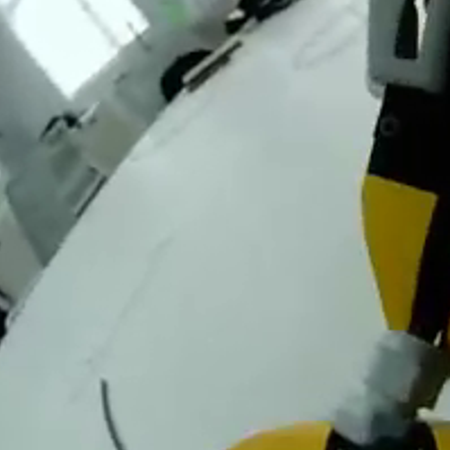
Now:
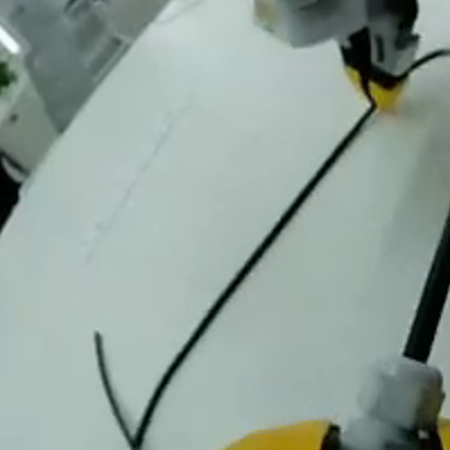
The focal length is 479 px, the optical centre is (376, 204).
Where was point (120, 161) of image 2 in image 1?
[105, 297]
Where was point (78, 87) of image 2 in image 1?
[58, 218]
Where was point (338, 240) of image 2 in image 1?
[317, 372]
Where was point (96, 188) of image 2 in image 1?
[83, 324]
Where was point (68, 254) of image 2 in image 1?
[60, 387]
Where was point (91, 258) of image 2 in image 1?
[83, 392]
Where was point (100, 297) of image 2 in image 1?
[95, 430]
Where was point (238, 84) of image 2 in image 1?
[213, 222]
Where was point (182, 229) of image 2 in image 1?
[169, 365]
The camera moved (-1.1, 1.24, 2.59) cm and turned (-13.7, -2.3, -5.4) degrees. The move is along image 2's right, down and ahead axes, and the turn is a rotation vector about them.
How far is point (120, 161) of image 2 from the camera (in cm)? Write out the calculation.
Match in image 1: (105, 297)
Lens distortion: too large to triangulate
Estimated depth: about 67.3 cm
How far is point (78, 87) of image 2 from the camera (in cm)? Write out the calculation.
Match in image 1: (58, 218)
Lens distortion: too large to triangulate
Estimated depth: about 124.0 cm
